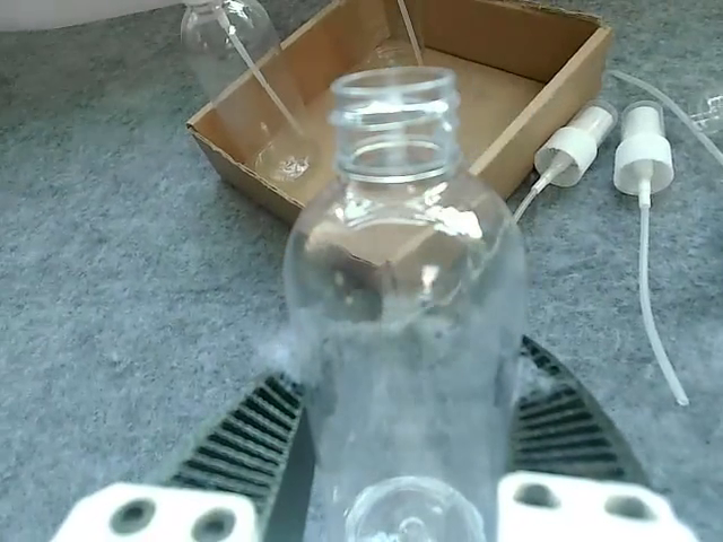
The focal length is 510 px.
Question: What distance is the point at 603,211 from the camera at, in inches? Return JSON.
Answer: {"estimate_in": 9.0}

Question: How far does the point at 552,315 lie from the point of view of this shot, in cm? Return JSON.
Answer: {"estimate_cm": 20.9}

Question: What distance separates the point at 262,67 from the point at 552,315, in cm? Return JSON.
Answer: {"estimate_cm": 17.3}

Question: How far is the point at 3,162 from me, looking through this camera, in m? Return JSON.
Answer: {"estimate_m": 0.372}

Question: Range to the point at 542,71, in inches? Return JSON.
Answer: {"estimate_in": 10.8}

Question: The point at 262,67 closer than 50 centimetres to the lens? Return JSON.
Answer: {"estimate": true}

